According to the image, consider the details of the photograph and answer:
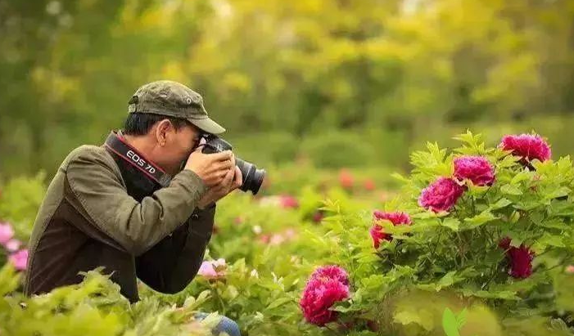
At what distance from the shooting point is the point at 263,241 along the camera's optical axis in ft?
34.6

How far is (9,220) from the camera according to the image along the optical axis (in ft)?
36.5

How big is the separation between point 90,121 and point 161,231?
900 inches

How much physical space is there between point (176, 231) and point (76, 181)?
969 mm

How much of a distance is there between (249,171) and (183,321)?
1156mm

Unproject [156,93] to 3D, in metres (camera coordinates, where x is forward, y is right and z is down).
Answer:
(5.92, -0.48, -0.28)

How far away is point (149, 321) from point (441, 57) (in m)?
40.4

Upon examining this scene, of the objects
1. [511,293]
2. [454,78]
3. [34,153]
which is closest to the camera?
[511,293]

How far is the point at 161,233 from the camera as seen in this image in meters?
5.38

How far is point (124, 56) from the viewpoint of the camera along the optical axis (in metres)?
26.7

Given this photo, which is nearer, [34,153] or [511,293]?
[511,293]

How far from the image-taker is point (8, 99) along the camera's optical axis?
25.1 m

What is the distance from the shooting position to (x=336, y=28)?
42.8m

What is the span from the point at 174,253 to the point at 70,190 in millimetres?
969

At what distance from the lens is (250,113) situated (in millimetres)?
53662

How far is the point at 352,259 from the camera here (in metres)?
6.28

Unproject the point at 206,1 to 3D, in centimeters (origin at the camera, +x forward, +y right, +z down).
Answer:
(3158, -159, -331)

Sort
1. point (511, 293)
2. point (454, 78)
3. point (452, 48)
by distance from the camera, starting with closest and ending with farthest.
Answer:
point (511, 293) < point (452, 48) < point (454, 78)

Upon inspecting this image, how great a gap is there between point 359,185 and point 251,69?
85.3 ft

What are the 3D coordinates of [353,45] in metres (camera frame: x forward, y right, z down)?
(41.08, 1.71, -3.17)

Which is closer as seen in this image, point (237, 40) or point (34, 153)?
point (34, 153)

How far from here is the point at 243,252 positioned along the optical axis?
9931mm

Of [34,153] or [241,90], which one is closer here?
[34,153]
